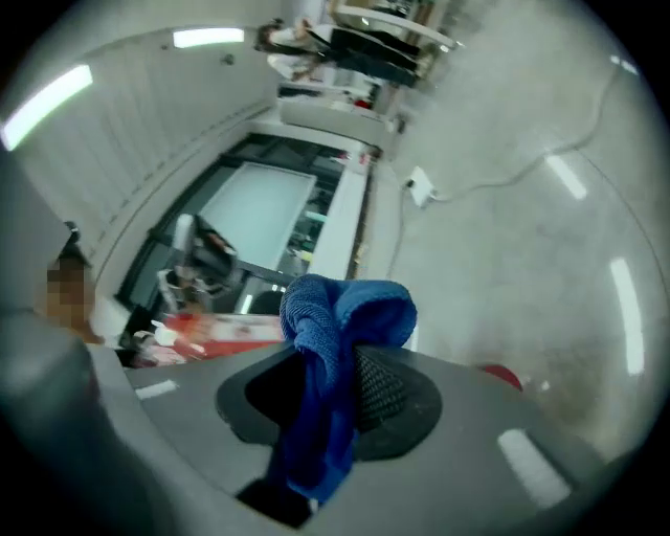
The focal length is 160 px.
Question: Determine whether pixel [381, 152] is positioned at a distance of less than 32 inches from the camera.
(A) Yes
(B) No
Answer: B

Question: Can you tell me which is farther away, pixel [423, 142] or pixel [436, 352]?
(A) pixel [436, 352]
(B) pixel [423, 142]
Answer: B

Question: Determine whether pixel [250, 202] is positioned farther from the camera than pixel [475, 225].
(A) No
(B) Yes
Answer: B

